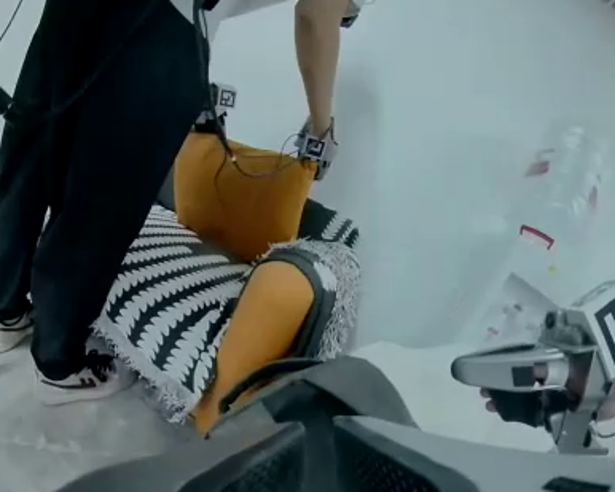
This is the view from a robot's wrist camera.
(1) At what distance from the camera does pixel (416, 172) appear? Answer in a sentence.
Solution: In camera coordinates, pixel (416, 172) has a depth of 86.0 cm.
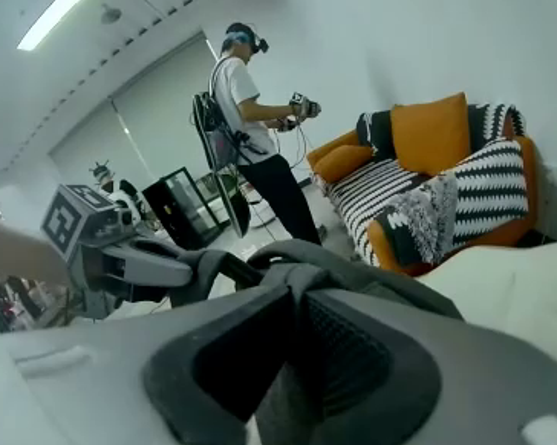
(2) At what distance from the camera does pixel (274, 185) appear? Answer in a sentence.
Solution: In camera coordinates, pixel (274, 185) has a depth of 120.0 cm.
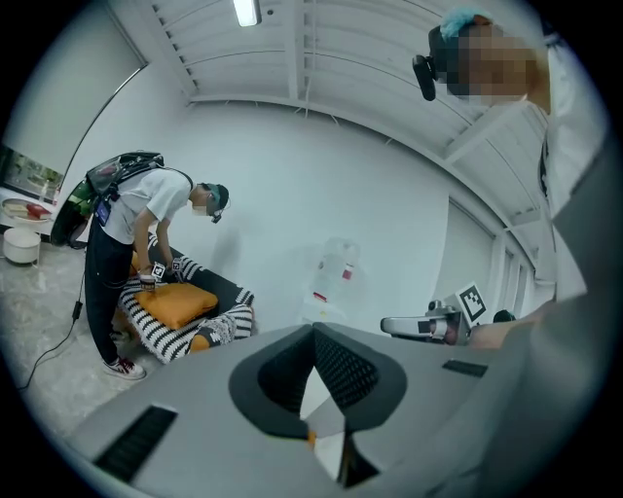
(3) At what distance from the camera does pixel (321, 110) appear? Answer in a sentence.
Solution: In camera coordinates, pixel (321, 110) has a depth of 130.8 cm.
